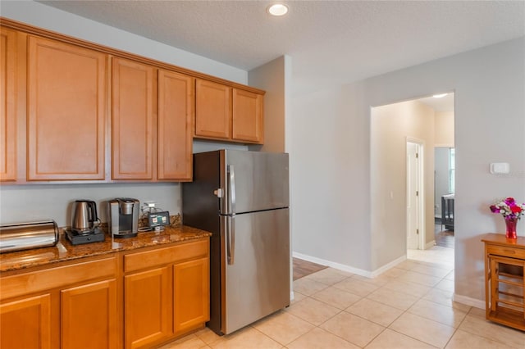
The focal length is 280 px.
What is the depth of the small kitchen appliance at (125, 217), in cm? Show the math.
Opposite edges: (123, 197), (123, 237)
True size ≈ 33.0 cm
Apparent size = 237 - 197 = 40 px
Depth = focal length * true size / apparent size = 280 * 33.0 / 40 = 231.0 cm
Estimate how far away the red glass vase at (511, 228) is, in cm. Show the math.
Opposite edges: (511, 217), (510, 238)
True size ≈ 19.6 cm
Apparent size = sqrt((511 - 510)^2 + (238 - 217)^2) = 21 px
Depth = focal length * true size / apparent size = 280 * 19.6 / 21 = 261.3 cm
